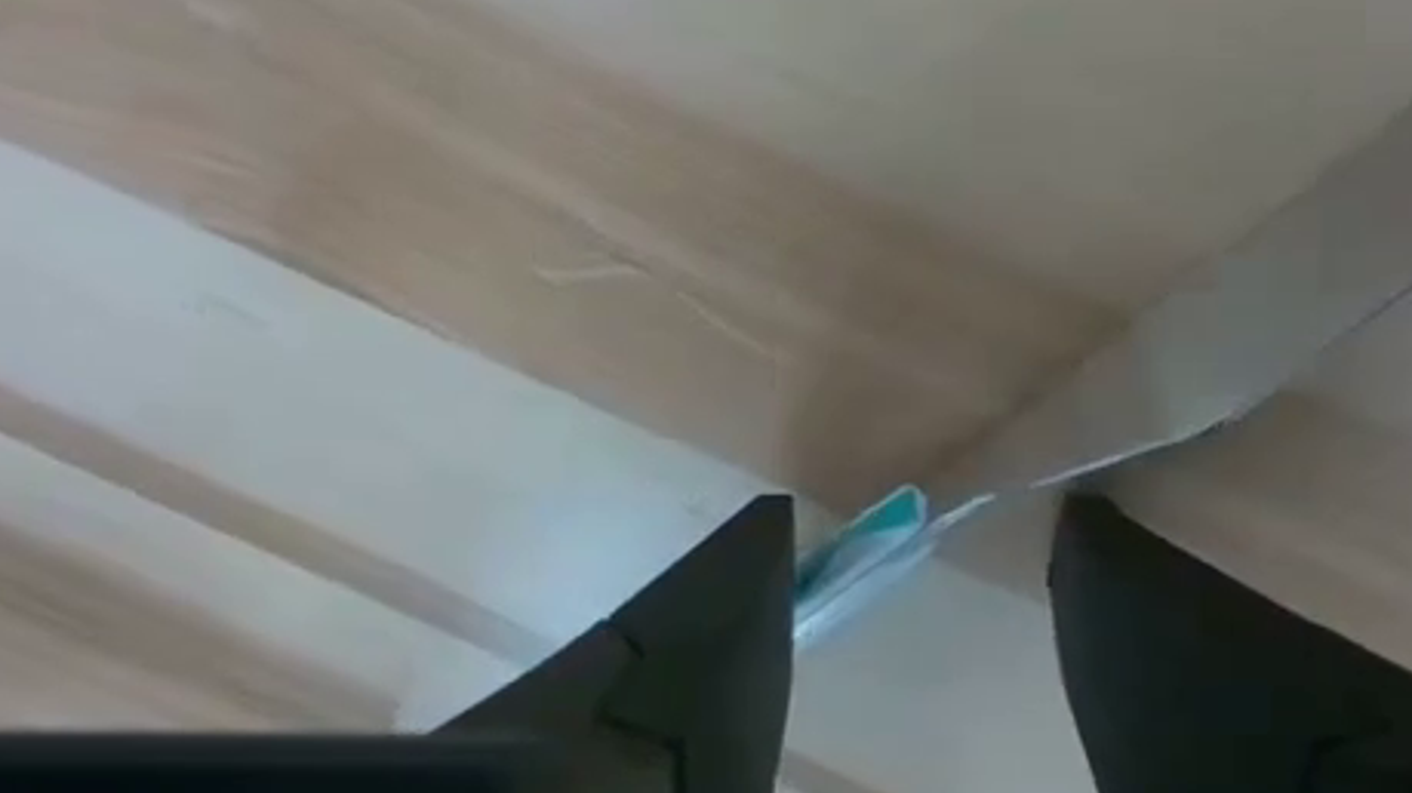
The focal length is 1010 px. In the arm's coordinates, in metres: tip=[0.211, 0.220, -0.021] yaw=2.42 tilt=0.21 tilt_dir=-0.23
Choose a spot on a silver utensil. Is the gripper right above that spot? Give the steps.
Silver utensil: pixel (1318, 262)
Going straight down, the gripper lands at: (925, 528)
Error right in the picture: about 0.031 m
Error up in the picture: about 0.036 m
Picture right, in the arm's axes = (cos(yaw), sin(yaw)) = (cos(2.42), sin(2.42)) = (-0.751, 0.661)
Picture up, in the arm's axes = (-sin(yaw), cos(yaw)) = (-0.661, -0.751)
Move = error right * picture right + error up * picture up = 0.031 * (-0.751, 0.661) + 0.036 * (-0.661, -0.751) = (-0.047, -0.007) m
New position = tip + move = (0.211, 0.220) + (-0.047, -0.007) = (0.164, 0.213) m
Distance to move = sqrt((-0.047)^2 + (-0.007)^2) = 0.048 m
Lined up (within 0.02 m)? 0.048 >= 0.02, so no
